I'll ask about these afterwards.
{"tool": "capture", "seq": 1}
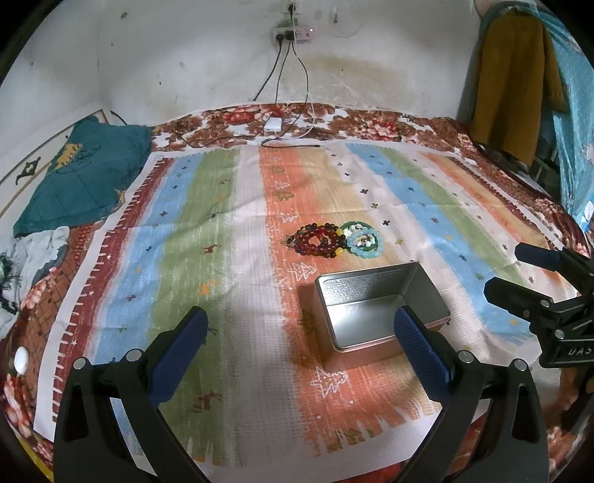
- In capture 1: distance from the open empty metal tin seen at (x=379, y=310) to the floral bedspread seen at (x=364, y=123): 91.9 cm
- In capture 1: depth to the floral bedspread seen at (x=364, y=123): 91.2 cm
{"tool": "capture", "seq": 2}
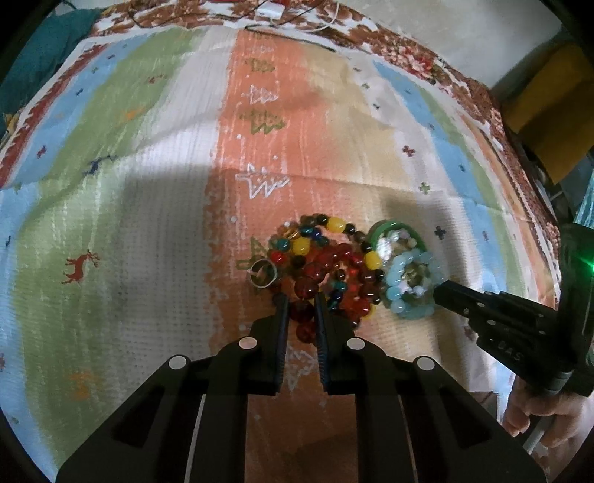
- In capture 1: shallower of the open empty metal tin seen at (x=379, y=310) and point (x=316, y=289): Point (x=316, y=289)
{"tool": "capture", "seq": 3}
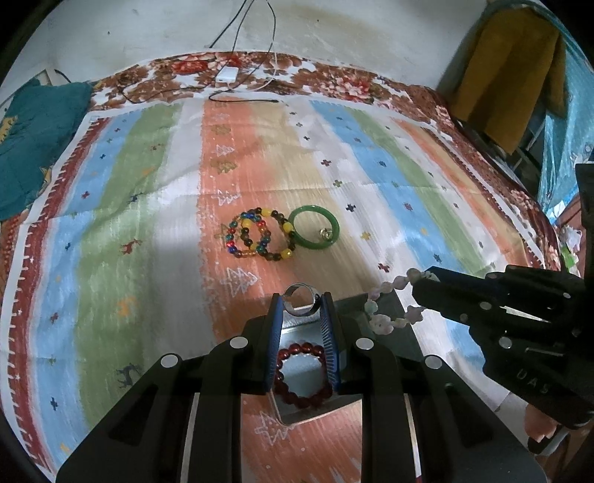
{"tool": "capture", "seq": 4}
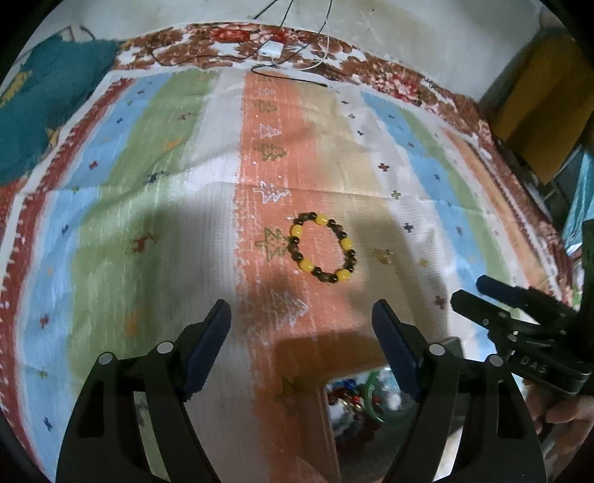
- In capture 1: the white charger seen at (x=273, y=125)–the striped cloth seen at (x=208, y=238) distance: 67.7 cm
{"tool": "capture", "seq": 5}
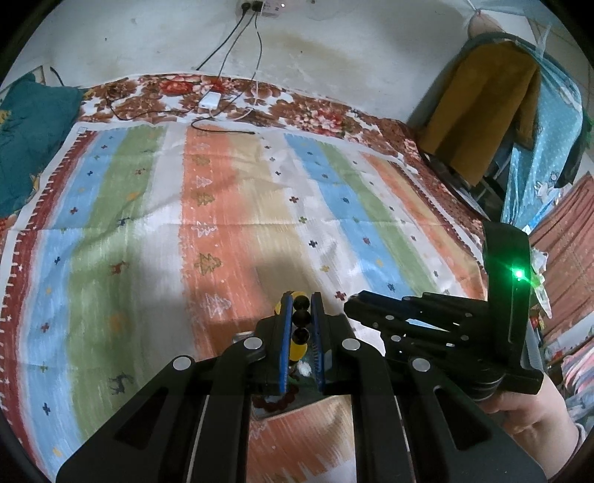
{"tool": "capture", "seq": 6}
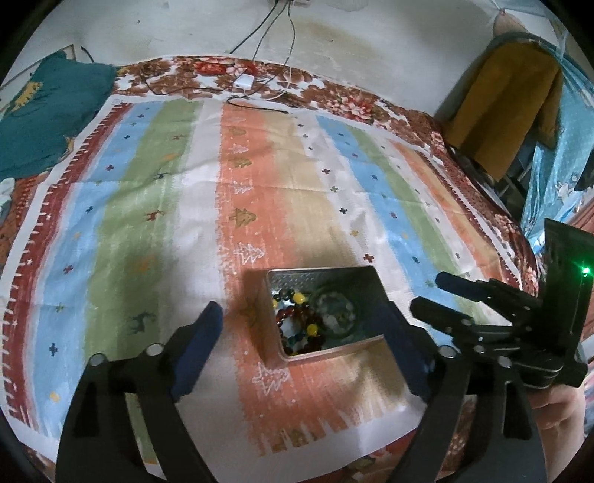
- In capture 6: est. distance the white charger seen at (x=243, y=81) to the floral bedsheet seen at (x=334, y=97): 39.4 cm
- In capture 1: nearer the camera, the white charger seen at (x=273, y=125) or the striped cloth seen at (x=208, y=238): The striped cloth
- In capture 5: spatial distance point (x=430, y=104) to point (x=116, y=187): 169.4 cm
